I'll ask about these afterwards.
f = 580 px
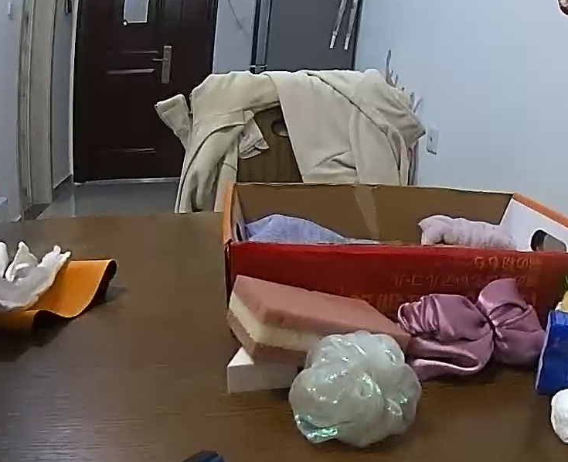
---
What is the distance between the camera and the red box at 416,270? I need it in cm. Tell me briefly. It's 41cm away.
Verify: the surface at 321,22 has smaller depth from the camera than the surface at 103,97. yes
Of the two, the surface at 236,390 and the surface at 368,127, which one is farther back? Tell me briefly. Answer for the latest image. The surface at 368,127 is further away.
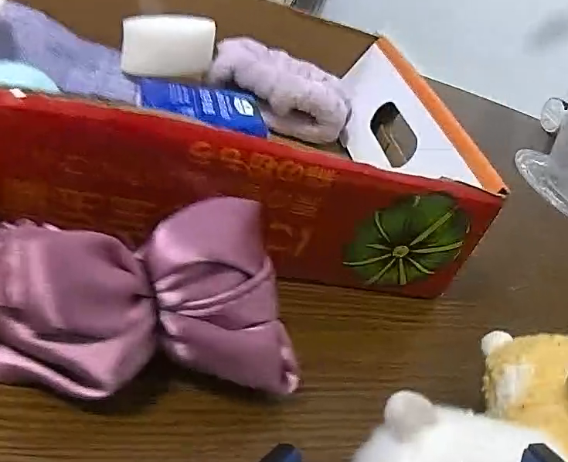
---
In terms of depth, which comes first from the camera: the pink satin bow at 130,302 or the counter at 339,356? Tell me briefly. The nearer one is the pink satin bow.
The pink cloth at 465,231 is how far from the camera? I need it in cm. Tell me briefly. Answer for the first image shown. Looks like 58cm.
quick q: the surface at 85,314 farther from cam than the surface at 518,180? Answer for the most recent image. no
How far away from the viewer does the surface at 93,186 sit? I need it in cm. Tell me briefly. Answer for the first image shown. Estimated at 465cm.
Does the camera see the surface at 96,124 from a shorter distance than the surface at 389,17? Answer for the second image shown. yes
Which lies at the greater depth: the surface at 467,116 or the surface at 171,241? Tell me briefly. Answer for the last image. Probably the surface at 467,116.
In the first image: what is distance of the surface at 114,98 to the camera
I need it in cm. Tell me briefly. I'd estimate 471cm.
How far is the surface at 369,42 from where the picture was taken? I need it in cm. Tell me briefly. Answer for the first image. About 293cm from the camera.
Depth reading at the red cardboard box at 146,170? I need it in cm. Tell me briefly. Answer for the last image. Roughly 22cm from the viewpoint.
